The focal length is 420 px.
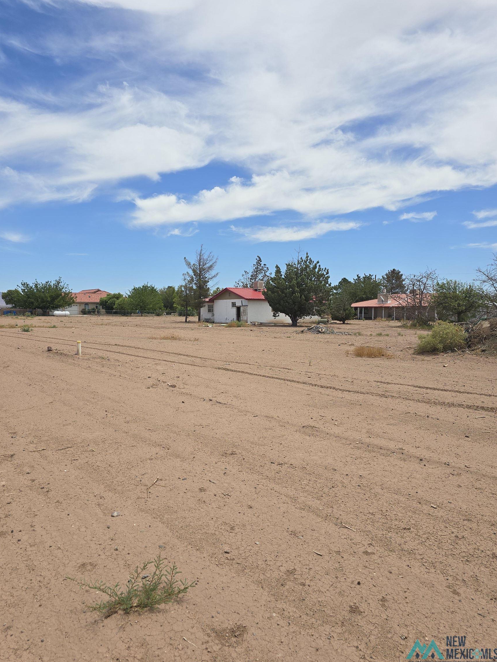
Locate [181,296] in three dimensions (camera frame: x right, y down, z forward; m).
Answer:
(-8.12, -4.11, 50.29)

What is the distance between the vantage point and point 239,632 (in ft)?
8.47

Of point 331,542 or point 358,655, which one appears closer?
point 358,655

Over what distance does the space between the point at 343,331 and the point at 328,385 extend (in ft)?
76.9

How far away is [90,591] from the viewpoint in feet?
9.53

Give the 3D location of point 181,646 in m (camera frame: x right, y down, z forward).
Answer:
(-0.40, 1.89, 2.49)

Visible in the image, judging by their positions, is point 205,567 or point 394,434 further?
point 394,434

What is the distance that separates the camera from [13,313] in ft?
242

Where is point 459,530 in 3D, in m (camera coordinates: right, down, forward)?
(1.83, 1.74, 3.61)

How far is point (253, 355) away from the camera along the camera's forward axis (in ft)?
50.7

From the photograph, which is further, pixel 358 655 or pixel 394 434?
pixel 394 434

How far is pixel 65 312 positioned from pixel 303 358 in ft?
221

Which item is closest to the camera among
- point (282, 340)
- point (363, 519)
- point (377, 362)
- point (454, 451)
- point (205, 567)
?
point (205, 567)

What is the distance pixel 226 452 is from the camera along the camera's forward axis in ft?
17.7

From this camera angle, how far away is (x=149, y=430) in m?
6.27

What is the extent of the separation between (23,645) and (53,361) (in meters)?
11.3

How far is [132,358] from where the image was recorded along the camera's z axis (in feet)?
45.3

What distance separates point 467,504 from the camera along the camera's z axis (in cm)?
404

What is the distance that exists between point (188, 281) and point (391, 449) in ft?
148

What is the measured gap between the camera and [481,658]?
8.00ft

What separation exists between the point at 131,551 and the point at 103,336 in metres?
22.1

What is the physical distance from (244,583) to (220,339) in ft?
65.2

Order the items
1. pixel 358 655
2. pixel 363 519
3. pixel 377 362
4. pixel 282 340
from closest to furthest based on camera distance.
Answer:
pixel 358 655
pixel 363 519
pixel 377 362
pixel 282 340
